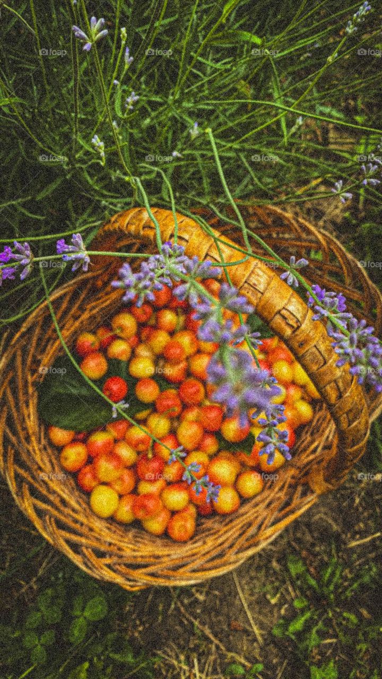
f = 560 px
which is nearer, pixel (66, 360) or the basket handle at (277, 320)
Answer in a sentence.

Between pixel (66, 360) and the basket handle at (277, 320), the one more in the foreground is the basket handle at (277, 320).

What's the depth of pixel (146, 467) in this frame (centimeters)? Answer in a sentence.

In this image, the depth of pixel (146, 467) is roughly 56.5 cm.

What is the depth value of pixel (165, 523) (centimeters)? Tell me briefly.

Pixel (165, 523) has a depth from the camera of 55.4 cm.

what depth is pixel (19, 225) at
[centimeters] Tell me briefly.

Measured from the camera, pixel (19, 225) is 58.1 cm away.

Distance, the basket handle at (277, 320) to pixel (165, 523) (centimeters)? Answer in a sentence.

The straight-line distance between the basket handle at (277, 320) and pixel (165, 523) is 26.2 cm.

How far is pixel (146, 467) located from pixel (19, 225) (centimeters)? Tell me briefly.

The straight-line distance between pixel (146, 467) and pixel (19, 225) is 27.9 cm.

